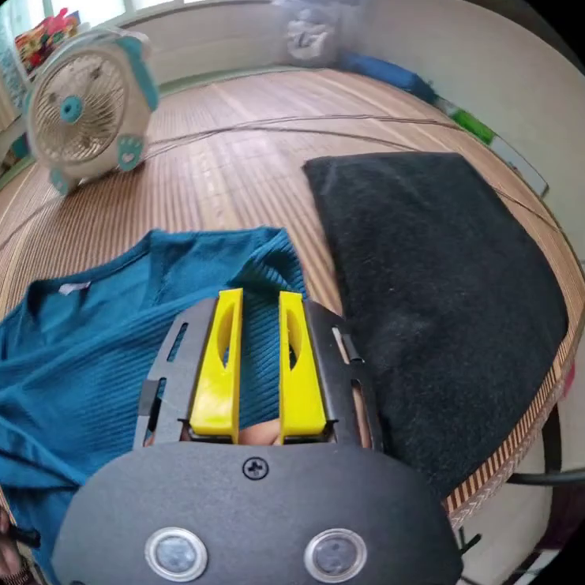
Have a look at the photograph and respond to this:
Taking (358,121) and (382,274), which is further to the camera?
(358,121)

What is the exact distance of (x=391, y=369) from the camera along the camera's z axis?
14.6 centimetres

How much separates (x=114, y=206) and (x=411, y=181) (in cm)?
44.2

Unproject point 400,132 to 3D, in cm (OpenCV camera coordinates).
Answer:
(27.2, -38.4, 42.4)

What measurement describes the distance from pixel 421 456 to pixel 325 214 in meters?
0.217

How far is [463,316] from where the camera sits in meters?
0.174

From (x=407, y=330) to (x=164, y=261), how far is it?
245mm

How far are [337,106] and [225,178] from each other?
449 millimetres

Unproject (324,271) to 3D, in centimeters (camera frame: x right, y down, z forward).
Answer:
(3.4, -2.1, 22.8)

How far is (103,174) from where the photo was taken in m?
0.313

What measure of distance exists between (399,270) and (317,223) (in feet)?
0.370

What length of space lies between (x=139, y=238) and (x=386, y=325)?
302 millimetres

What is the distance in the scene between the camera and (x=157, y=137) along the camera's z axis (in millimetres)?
390

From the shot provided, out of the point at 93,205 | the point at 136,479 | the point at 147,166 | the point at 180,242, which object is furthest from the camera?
the point at 147,166

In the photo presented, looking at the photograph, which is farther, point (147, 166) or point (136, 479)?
point (147, 166)

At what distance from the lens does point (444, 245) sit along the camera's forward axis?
0.209m

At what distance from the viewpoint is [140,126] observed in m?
0.273

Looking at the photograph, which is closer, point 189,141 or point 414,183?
point 414,183

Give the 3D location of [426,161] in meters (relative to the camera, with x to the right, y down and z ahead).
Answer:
(0.197, -0.186, 0.256)

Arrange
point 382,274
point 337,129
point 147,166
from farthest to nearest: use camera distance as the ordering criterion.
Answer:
point 337,129 > point 147,166 > point 382,274

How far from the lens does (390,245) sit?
0.637 feet

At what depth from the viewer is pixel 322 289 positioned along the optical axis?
0.219m

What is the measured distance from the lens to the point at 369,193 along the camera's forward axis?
8.29 inches
